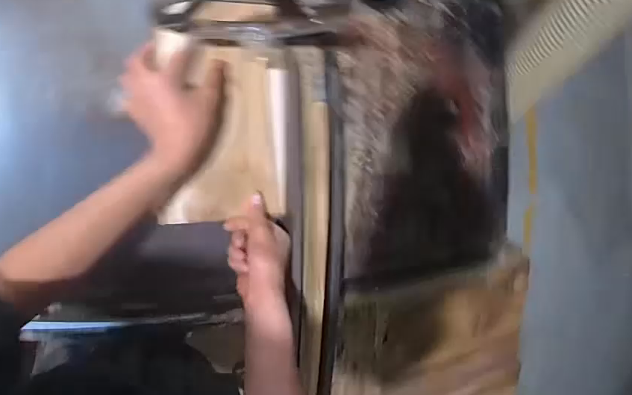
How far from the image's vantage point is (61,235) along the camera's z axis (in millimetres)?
361

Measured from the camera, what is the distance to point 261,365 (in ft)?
1.66

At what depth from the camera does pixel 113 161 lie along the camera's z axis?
554 mm

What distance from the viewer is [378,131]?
2.313 ft

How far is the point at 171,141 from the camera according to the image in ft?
1.57

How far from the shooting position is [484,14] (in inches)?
31.16

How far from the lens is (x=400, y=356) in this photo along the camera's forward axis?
117.4cm

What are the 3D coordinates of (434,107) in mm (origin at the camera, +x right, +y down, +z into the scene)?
(205, -142, 750)

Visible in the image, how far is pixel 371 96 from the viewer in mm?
693

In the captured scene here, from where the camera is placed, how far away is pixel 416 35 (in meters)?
0.72

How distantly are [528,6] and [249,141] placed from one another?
2.121ft

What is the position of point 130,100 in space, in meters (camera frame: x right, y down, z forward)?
(-0.216, -0.112, 0.496)

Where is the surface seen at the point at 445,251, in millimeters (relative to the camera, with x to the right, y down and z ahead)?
(237, 101, 810)
